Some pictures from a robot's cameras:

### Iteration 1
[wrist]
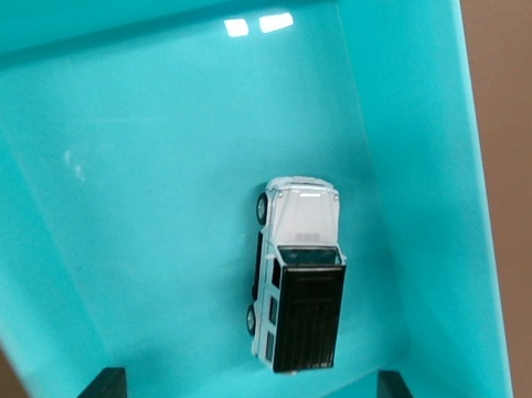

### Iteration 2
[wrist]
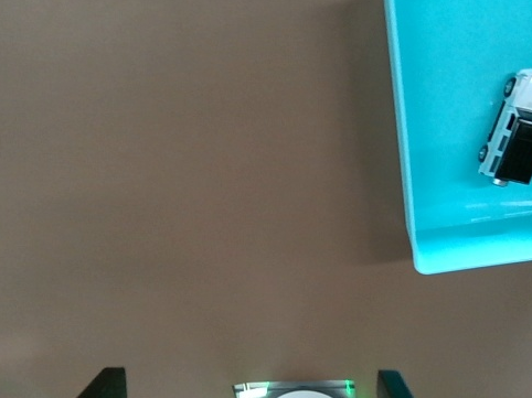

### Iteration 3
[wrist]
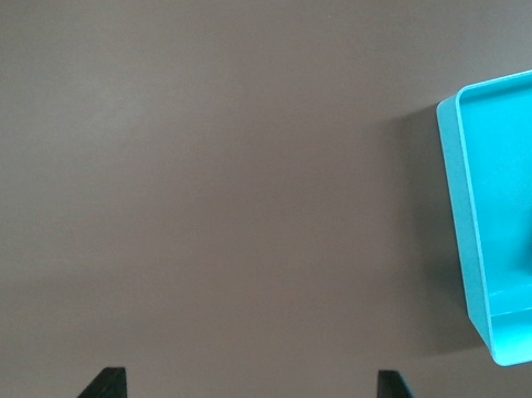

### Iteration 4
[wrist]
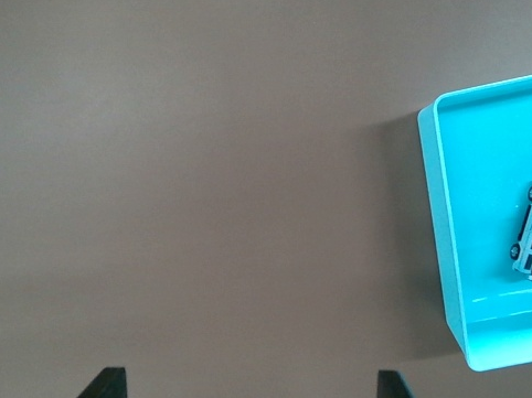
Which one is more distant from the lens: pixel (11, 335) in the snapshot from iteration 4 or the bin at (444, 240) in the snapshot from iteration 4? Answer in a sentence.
It's pixel (11, 335) in the snapshot from iteration 4.
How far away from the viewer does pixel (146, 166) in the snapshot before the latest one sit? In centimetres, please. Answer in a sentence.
The depth is 56.5 centimeters.
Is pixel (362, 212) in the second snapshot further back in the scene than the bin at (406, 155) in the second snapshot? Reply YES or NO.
YES
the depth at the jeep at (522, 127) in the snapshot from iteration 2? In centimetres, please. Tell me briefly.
About 46.2 centimeters from the camera.
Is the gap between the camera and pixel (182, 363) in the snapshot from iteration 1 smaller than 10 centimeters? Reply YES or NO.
NO
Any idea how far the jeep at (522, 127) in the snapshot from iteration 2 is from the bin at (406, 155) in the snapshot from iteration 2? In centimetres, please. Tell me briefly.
~14.0 centimeters
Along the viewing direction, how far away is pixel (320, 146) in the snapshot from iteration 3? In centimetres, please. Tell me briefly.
Approximately 54.4 centimeters.
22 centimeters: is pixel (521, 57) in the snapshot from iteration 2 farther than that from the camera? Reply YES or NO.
YES
